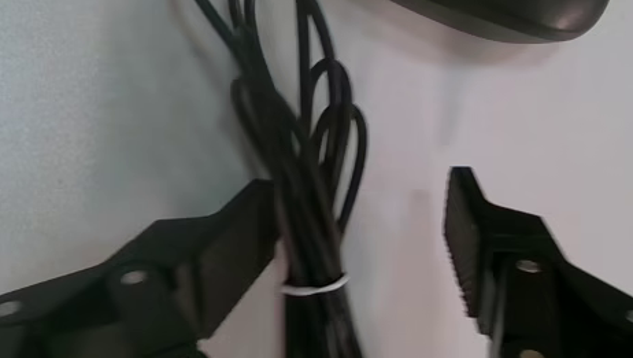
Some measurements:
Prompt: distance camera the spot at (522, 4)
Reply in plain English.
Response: That's 185mm.

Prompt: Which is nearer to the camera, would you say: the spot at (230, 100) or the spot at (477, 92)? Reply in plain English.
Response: The spot at (230, 100) sits closer.

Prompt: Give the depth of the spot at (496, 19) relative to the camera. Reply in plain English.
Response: Maybe 189mm.

